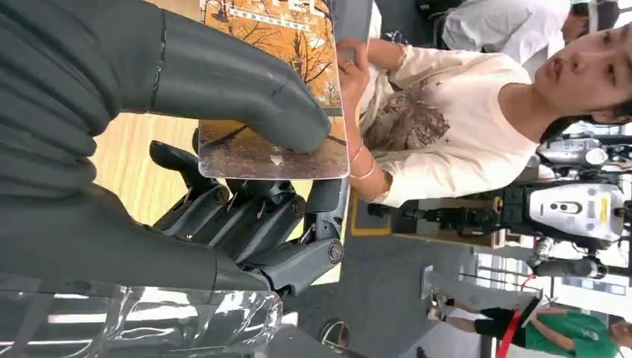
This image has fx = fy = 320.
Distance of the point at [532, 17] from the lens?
Approximately 1.755 m.
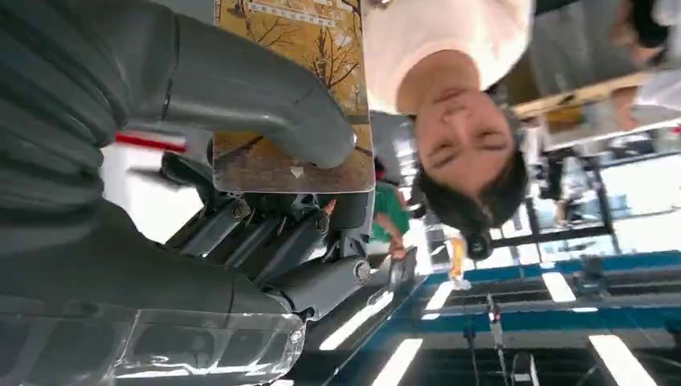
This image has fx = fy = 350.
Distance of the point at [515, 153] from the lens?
Approximately 0.519 m.
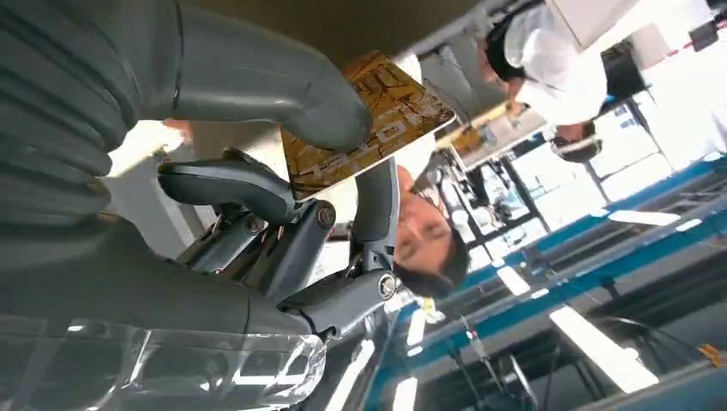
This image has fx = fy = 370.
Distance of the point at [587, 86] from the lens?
Approximately 1.831 m.
